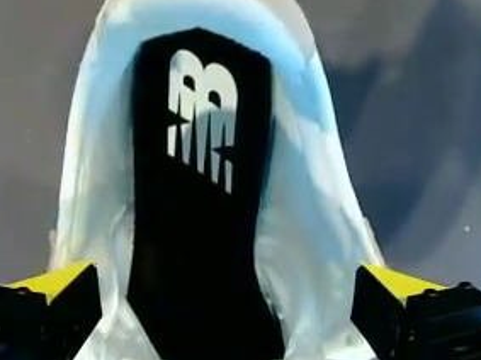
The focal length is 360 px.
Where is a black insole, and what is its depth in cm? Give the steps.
Location: (201, 214)
Edge pixels: (134, 214), (258, 208)
Span in the image = sqrt((258 - 134)**2 + (214 - 208)**2) = 124 px
Real span ~ 5.6 cm
Depth = focal length * real span / span in the image = 360 * 5.6 / 124 = 16.3 cm
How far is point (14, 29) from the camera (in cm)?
17.2
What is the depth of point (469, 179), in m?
0.213
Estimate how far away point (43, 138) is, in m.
0.184
